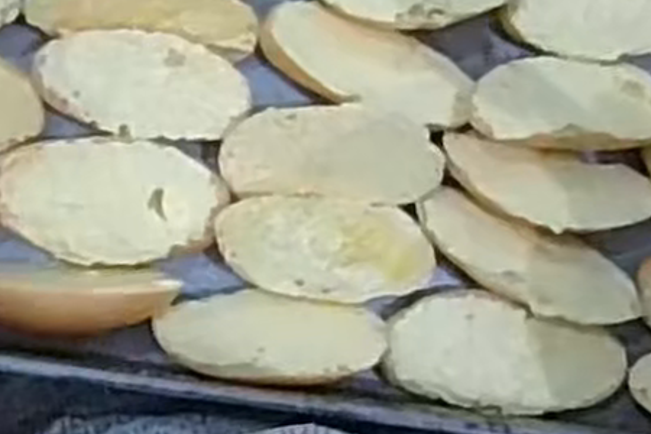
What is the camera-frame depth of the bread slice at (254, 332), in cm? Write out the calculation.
Opposite edges: (151, 323), (383, 354)
True size parallel to the image plane ~ 9.0 cm
Size in pixels = sqrt((383 - 151)**2 + (354 - 323)**2) = 234 px
Focal length ~ 1110 px
Distance from the camera = focal length * true size / size in pixels = 1110 * 9.0 / 234 = 42.7 cm
